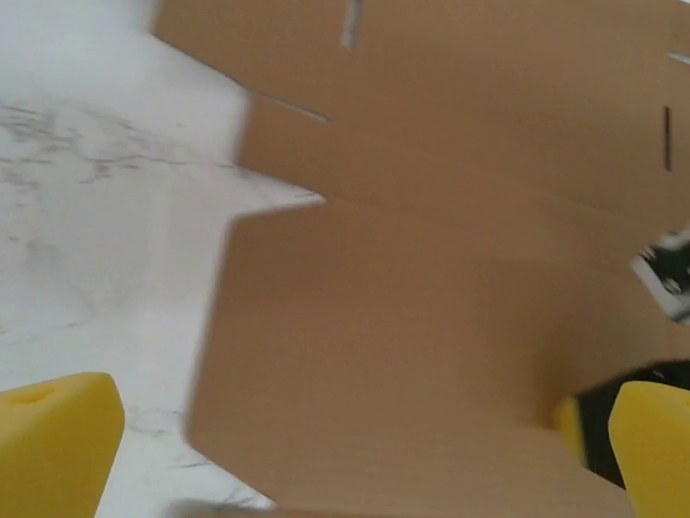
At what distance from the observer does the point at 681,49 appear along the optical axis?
17.28 inches

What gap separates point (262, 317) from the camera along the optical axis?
251 millimetres

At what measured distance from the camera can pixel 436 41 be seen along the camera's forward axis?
1.103ft

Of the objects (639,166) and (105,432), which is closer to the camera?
(105,432)

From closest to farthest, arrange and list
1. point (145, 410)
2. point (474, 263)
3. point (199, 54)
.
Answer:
point (145, 410) < point (199, 54) < point (474, 263)

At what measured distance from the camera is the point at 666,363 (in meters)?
0.224

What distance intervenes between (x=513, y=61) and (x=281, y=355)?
0.274 metres

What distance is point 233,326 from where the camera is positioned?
245 mm

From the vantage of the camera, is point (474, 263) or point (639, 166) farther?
point (639, 166)

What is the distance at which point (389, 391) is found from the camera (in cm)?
26.4

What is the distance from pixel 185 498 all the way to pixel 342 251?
142 millimetres

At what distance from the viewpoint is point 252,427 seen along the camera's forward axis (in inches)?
9.30

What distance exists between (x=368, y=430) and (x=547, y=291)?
15.1 cm

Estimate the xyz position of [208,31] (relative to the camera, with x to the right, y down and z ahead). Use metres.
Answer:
(-0.078, -0.130, 0.279)

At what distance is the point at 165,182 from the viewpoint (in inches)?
9.89

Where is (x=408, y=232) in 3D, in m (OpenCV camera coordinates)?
(0.038, -0.016, 0.292)

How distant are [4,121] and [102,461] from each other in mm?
208

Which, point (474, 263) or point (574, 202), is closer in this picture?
point (474, 263)

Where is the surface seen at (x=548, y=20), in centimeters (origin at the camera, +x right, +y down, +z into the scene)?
(16.4, -19.3, 38.3)

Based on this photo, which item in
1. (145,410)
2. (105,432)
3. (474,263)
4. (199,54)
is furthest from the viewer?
(474,263)

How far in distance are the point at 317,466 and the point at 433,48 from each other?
276 millimetres

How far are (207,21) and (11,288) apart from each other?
17.6cm

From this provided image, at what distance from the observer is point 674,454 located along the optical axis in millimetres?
76
